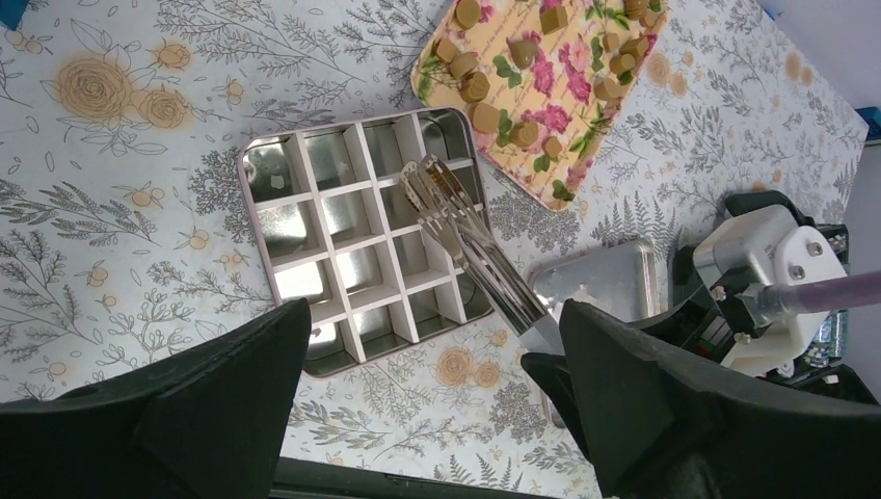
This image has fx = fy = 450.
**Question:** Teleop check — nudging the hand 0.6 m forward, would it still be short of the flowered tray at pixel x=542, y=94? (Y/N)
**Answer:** N.

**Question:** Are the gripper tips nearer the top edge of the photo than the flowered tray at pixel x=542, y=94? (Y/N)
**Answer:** N.

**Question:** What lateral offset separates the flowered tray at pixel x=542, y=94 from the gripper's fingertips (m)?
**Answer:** Right by 0.105 m.

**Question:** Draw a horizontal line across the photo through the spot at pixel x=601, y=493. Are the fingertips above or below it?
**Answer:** Above.

